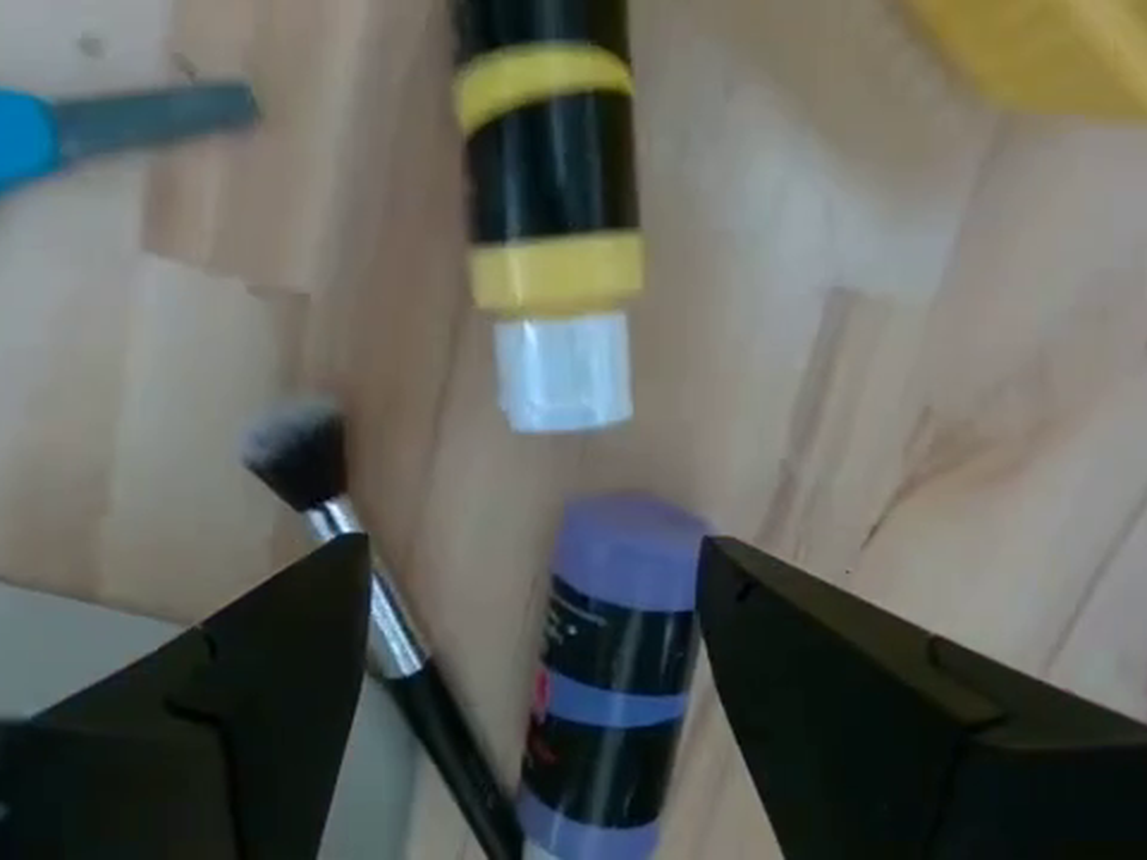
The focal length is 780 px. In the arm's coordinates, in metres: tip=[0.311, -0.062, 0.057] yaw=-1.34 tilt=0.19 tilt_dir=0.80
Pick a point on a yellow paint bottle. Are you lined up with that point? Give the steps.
Yellow paint bottle: pixel (541, 192)
Spot straight below the gripper: (542, 451)
Error right in the image ≈ -0.001 m
Error up in the image ≈ 0.055 m
Image right, in the arm's axes = (cos(yaw), sin(yaw)) = (cos(-1.34), sin(-1.34)) = (0.229, -0.973)
Image up, in the arm's axes = (-sin(yaw), cos(yaw)) = (0.973, 0.229)
Move = error right * image right + error up * image up = -0.001 * (0.229, -0.973) + 0.055 * (0.973, 0.229) = (0.053, 0.014) m
Goal = tip + move = (0.311, -0.062) + (0.053, 0.014) = (0.364, -0.048) m
Distance to move = sqrt(0.053^2 + 0.014^2) = 0.055 m
Lined up (within 0.02 m)? 0.055 >= 0.02, so no
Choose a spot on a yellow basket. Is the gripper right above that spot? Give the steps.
Yellow basket: pixel (1086, 75)
Spot straight below the gripper: (542, 451)
Error right in the image ≈ 0.077 m
Error up in the image ≈ 0.068 m
Image right, in the arm's axes = (cos(yaw), sin(yaw)) = (cos(-1.34), sin(-1.34)) = (0.229, -0.973)
Image up, in the arm's axes = (-sin(yaw), cos(yaw)) = (0.973, 0.229)
Move = error right * image right + error up * image up = 0.077 * (0.229, -0.973) + 0.068 * (0.973, 0.229) = (0.084, -0.059) m
Goal = tip + move = (0.311, -0.062) + (0.084, -0.059) = (0.395, -0.121) m
Distance to move = sqrt(0.084^2 + (-0.059)^2) = 0.103 m
Lined up (within 0.02 m)? 0.103 >= 0.02, so no
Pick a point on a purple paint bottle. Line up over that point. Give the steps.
Purple paint bottle: pixel (620, 682)
Spot straight below the gripper: (542, 451)
Error right in the image ≈ 0.017 m
Error up in the image ≈ -0.042 m
Image right, in the arm's axes = (cos(yaw), sin(yaw)) = (cos(-1.34), sin(-1.34)) = (0.229, -0.973)
Image up, in the arm's axes = (-sin(yaw), cos(yaw)) = (0.973, 0.229)
Move = error right * image right + error up * image up = 0.017 * (0.229, -0.973) + (-0.042) * (0.973, 0.229) = (-0.037, -0.026) m
Goal = tip + move = (0.311, -0.062) + (-0.037, -0.026) = (0.274, -0.088) m
Distance to move = sqrt((-0.037)^2 + (-0.026)^2) = 0.045 m
Lined up before moving (within 0.02 m)? 0.045 >= 0.02, so no
